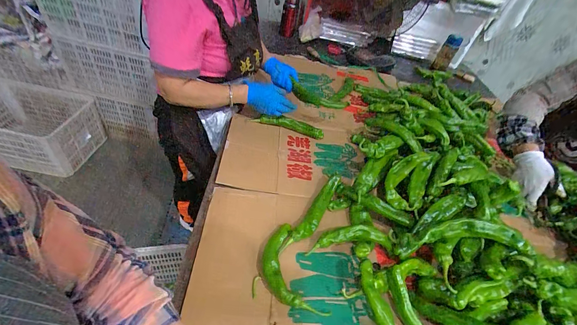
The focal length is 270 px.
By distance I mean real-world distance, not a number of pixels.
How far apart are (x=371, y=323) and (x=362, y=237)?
14.9 cm

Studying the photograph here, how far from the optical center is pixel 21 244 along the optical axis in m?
0.22

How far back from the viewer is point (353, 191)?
653 millimetres

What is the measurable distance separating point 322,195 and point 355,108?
1.691ft

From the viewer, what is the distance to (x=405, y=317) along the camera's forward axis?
1.582 ft

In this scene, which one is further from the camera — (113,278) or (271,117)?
(271,117)

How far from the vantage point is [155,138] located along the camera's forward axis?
219.3cm

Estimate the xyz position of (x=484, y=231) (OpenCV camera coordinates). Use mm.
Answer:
(365, 128, 512)

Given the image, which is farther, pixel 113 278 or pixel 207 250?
pixel 207 250

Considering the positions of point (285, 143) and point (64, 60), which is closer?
point (285, 143)

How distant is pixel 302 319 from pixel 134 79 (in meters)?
1.98

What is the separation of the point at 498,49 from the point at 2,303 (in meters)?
2.14

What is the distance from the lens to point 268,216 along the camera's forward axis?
62.8 cm

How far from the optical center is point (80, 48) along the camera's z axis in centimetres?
184.7

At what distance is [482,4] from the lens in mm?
1276

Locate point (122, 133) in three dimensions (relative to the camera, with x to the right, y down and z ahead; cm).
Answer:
(-134.6, -23.1, 222.3)

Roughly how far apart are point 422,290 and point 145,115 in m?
2.18

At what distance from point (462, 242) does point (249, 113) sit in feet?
2.12

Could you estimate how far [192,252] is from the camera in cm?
57.8

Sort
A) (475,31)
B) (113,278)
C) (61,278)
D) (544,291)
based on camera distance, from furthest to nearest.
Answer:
(475,31), (544,291), (113,278), (61,278)

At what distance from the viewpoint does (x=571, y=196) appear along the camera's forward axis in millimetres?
691

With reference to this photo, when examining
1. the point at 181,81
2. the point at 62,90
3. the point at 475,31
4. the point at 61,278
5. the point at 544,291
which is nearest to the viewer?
the point at 61,278

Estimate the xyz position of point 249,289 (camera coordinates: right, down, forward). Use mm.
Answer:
(-73, 236, 510)
